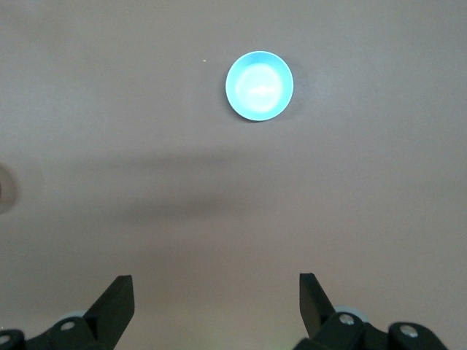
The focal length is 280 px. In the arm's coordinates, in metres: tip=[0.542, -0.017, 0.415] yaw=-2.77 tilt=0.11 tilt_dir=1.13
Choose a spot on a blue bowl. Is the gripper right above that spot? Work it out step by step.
Blue bowl: at (260, 80)
Spot straight below the gripper: (243, 166)
Offset right in the image ≈ 0.033 m
Offset up in the image ≈ 0.166 m
Image right, in the arm's axes = (cos(yaw), sin(yaw)) = (cos(-2.77), sin(-2.77)) = (-0.932, -0.363)
Image up, in the arm's axes = (-sin(yaw), cos(yaw)) = (0.363, -0.932)
Move = offset right · image right + offset up · image up = 0.033 · (-0.932, -0.363) + 0.166 · (0.363, -0.932) = (0.030, -0.167) m
New position = tip + move = (0.542, -0.017) + (0.030, -0.167) = (0.572, -0.184) m
Distance to move = √(0.030² + (-0.167)²) = 0.170 m
Lined up (within 0.02 m)? 0.170 ≥ 0.02, so no
